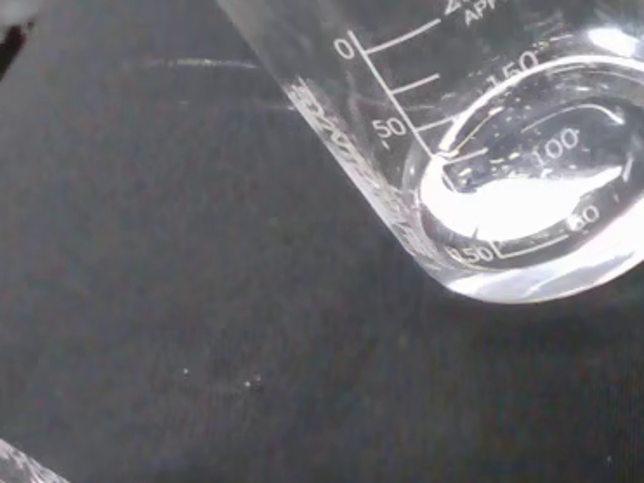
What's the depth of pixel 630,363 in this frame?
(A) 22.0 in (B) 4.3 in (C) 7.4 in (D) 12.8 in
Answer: (C)
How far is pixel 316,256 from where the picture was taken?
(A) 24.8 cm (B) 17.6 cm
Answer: (A)
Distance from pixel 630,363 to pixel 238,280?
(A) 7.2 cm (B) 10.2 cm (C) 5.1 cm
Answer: (B)
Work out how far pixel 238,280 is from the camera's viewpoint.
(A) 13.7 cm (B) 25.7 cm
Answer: (B)
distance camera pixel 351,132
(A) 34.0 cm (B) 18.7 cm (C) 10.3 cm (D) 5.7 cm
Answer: (B)
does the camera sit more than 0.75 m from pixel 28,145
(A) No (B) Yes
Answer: (A)
